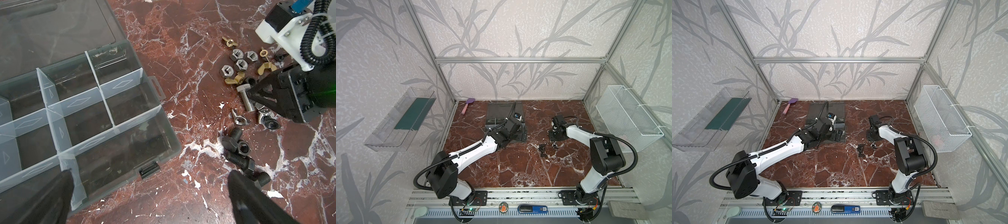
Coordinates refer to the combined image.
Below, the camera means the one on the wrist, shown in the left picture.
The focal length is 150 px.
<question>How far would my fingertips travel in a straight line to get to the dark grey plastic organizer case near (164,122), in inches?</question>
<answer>Around 5.8 inches to the dark grey plastic organizer case near (164,122).</answer>
